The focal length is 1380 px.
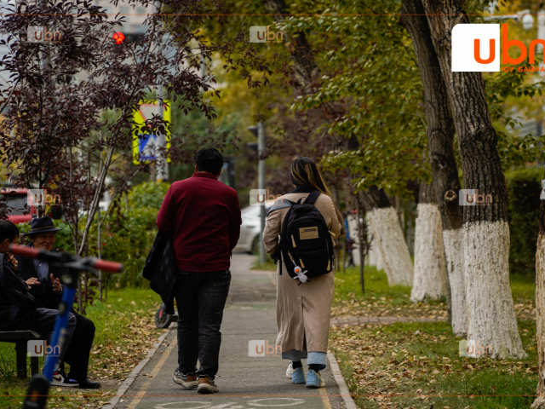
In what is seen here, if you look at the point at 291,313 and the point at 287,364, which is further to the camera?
the point at 287,364

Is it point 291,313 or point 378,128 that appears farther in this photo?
point 378,128

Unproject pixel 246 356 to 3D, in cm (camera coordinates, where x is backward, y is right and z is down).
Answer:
(-1593, -30, 175)

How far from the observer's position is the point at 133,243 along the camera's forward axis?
28.5 metres

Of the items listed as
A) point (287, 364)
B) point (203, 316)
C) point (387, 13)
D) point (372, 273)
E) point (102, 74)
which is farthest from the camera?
point (372, 273)

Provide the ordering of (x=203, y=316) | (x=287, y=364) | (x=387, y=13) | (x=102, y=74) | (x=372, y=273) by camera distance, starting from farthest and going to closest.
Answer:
(x=372, y=273) → (x=387, y=13) → (x=102, y=74) → (x=287, y=364) → (x=203, y=316)

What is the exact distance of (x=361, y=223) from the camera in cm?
3142

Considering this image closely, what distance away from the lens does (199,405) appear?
11231 millimetres

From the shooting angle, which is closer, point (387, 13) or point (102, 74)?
point (102, 74)

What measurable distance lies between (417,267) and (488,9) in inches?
194

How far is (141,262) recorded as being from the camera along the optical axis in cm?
2870

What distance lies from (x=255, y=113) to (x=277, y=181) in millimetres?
5035

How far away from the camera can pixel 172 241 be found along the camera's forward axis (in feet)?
39.7

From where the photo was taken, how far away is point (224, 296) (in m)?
12.2

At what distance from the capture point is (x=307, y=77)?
28.3 m

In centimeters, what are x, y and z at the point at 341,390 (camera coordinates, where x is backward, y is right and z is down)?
(-1236, 61, 166)

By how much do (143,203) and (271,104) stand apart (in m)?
4.85

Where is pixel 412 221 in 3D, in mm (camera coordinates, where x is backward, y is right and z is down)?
(-49153, 4974, 590)

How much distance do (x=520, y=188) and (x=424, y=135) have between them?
11.1 meters

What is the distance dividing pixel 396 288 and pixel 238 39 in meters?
10.7

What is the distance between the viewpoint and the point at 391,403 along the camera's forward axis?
1158 cm

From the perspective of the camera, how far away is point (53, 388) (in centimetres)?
1236

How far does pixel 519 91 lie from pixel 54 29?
7747mm
